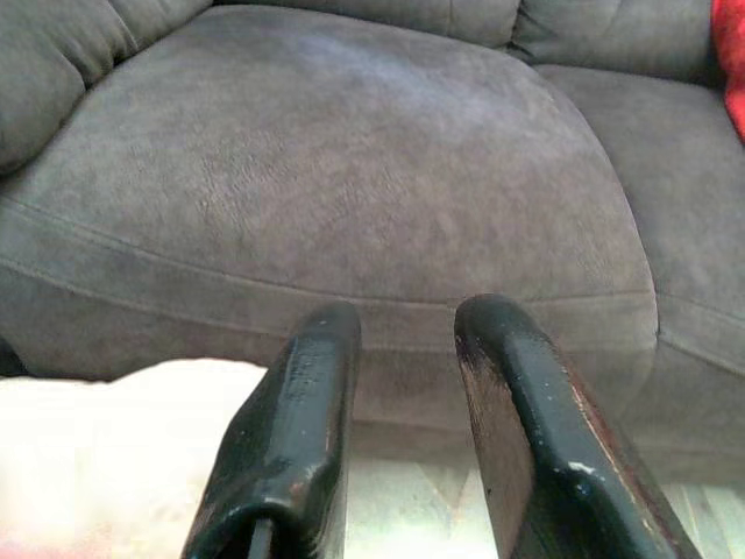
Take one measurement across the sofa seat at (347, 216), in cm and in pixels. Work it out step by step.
Actual size: about 46.8 cm
Opposite edges: (16, 171), (645, 257)
Size in pixels = sqrt((645 - 16)^2 + (257 - 171)^2) = 635 px
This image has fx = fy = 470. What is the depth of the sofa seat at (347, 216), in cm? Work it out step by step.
Distance from the camera = focal length * actual size / size in pixels = 470 * 46.8 / 635 = 34.6 cm
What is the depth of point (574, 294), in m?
0.358
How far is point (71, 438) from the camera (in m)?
0.309
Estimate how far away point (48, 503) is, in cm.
29.7
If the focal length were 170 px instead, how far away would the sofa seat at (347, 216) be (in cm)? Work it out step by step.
Distance from the camera = focal length * actual size / size in pixels = 170 * 46.8 / 635 = 12.5 cm
